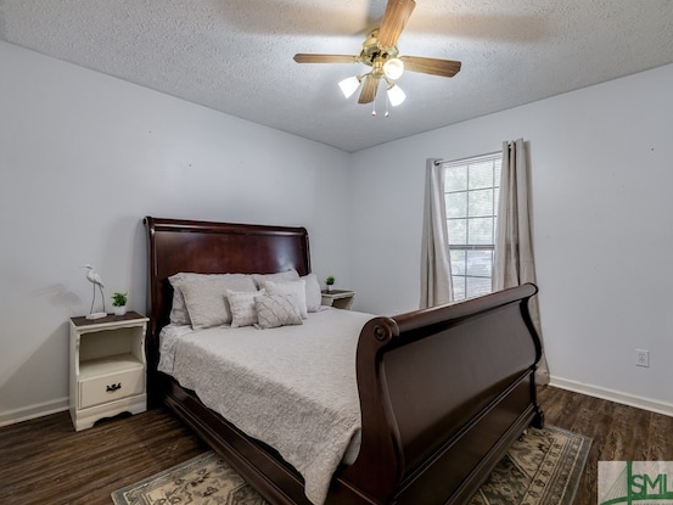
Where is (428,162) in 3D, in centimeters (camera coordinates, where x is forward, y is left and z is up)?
(382, -104, 101)

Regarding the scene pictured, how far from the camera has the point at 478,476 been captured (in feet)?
5.33

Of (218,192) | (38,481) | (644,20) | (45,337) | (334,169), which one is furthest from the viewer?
(334,169)

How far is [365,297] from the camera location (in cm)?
454

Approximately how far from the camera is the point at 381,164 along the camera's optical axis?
4382 mm

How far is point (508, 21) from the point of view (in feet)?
6.74

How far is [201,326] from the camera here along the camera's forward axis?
2.54 metres

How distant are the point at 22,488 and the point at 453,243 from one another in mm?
3762

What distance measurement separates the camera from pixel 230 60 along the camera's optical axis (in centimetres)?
248

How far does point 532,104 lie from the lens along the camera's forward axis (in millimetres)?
3178

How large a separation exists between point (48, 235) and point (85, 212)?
0.29 m

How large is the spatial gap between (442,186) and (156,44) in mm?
2909

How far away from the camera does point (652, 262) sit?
2.61 meters

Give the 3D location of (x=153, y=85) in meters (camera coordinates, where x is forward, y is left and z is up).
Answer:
(2.87, 1.56, 1.42)

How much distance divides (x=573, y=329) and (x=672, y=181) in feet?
4.39

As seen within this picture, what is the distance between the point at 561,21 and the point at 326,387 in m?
2.51

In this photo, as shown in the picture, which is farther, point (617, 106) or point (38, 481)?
point (617, 106)

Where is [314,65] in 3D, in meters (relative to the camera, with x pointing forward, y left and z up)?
(2.53, 0.17, 1.40)

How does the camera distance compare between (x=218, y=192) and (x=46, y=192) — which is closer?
(x=46, y=192)

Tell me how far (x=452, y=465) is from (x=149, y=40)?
3.04 metres

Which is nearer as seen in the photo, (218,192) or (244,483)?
(244,483)

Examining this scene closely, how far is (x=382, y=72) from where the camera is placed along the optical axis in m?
2.11

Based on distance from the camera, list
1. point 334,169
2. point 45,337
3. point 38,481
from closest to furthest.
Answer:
point 38,481, point 45,337, point 334,169
